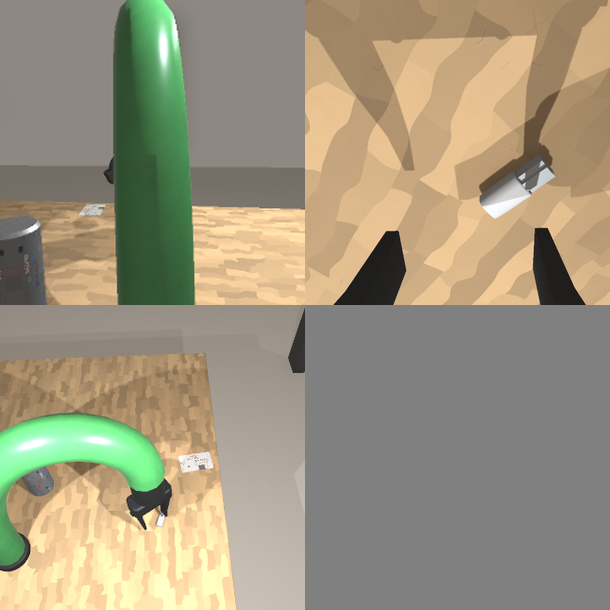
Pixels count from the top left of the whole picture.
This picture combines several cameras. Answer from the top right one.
- Now find how far the surface at <327, 229> is from the plug located at <516, 187>. Answer in centimetres.
- 11.5 centimeters
- Now find how far the surface at <429, 153> is from the surface at <598, 131>. Answer in centimetres.
- 8.5 centimeters
- Now find how far the surface at <560, 77> is from the surface at <530, 209>. Answer in centimetres.
- 7.3 centimeters
- Now find how far the surface at <507, 17> is from the surface at <396, 145>. Answer in centimetres.
- 7.8 centimeters
- depth of the surface at <598, 131>
Answer in centimetres.
- 11.5 centimeters
- For this image, determine the depth of the surface at <327, 229>. Answer in centimetres.
- 15.9 centimeters
